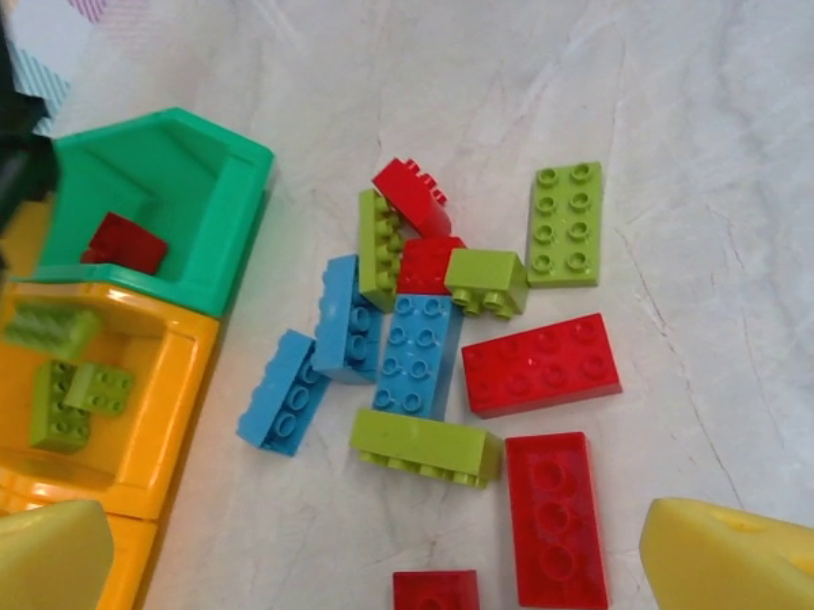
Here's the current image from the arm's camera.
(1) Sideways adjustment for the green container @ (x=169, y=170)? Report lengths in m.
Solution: Left: 0.151 meters.
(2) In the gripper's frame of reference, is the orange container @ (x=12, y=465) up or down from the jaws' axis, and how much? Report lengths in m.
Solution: Down: 0.131 meters.
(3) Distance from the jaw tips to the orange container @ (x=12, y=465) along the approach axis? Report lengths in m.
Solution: 0.170 meters.
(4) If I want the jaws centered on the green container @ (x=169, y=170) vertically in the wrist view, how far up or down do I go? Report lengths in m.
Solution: Up: 0.004 meters.
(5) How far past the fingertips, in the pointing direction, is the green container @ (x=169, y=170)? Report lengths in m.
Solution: 0.341 meters.
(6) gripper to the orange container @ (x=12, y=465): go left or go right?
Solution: Left.
